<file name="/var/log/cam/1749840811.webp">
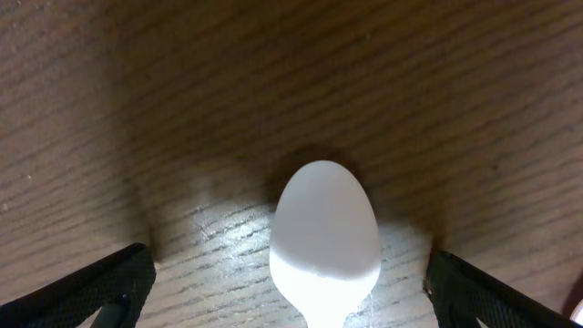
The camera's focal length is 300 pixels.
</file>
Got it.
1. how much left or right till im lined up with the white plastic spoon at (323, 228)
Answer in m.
Right 0.011 m
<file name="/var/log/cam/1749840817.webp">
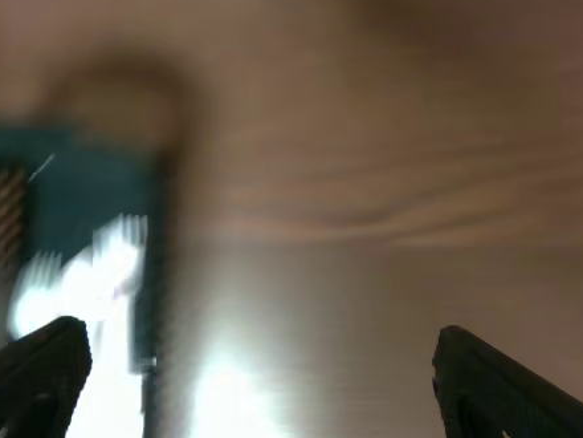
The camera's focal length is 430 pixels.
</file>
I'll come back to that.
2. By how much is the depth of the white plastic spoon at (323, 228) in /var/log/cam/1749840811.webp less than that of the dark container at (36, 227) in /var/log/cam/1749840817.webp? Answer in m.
0.224 m
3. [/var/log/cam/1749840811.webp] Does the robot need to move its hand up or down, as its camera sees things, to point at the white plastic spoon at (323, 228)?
Up
